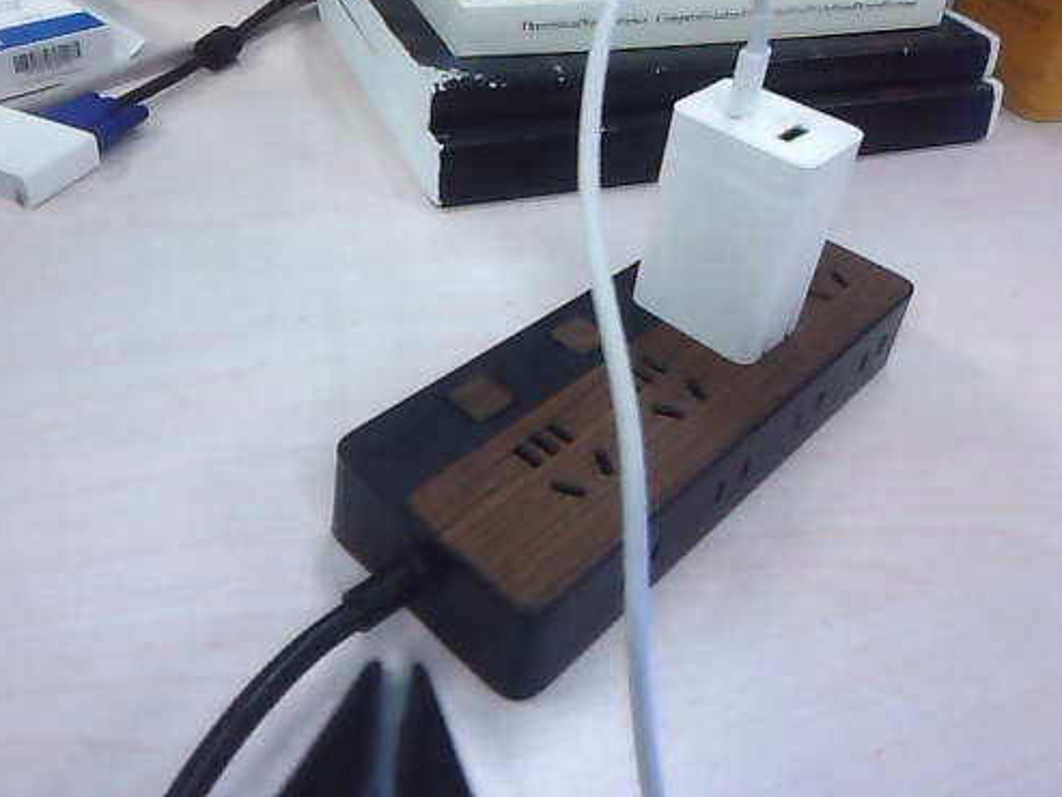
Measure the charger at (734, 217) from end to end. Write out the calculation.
True size ≈ 7.2 cm
Edge pixels: (692, 336), (779, 95)
Size in the image = √((779 − 692)² + (336 − 95)²) = 256 px
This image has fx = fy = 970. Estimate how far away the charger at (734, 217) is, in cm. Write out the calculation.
Distance from the camera = focal length × true size / size in the image = 970 × 7.2 / 256 = 27.3 cm
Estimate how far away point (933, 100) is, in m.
0.46
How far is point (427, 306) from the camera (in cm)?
34.4
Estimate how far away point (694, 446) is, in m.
0.25
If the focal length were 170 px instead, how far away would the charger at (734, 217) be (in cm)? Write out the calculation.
Distance from the camera = focal length × true size / size in the image = 170 × 7.2 / 256 = 4.8 cm
